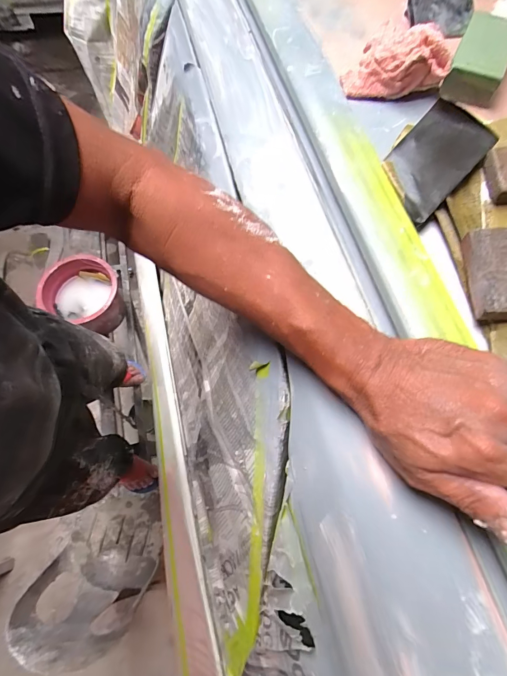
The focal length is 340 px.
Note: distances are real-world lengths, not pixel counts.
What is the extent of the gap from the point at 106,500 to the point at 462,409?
164.5 cm

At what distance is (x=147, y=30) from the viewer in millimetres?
585

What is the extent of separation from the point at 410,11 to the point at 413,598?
0.58 meters

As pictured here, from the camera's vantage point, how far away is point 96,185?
0.762 feet

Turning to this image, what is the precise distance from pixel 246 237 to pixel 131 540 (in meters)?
1.61

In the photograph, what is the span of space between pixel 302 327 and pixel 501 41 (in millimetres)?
363

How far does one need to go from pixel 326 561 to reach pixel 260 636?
0.13 m

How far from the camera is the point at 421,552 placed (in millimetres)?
240

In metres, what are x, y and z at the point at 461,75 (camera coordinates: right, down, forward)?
(0.198, -0.249, 0.326)

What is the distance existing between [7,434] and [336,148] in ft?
1.30

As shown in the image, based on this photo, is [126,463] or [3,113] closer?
[3,113]

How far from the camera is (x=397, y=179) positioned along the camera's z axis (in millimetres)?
319

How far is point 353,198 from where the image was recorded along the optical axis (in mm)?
323

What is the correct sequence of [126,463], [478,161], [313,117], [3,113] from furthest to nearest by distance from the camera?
1. [126,463]
2. [313,117]
3. [478,161]
4. [3,113]

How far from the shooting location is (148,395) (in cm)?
208.3

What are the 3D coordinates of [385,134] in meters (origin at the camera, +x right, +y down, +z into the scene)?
(0.141, -0.217, 0.366)

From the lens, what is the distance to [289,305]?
0.25m

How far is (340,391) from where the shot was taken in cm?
25.4

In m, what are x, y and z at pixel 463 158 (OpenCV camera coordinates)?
(0.192, -0.164, 0.314)

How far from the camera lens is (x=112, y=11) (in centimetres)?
92.6

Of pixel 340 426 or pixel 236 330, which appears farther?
pixel 236 330

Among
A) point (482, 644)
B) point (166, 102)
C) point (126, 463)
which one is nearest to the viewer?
point (482, 644)

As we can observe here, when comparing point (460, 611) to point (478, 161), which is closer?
point (460, 611)
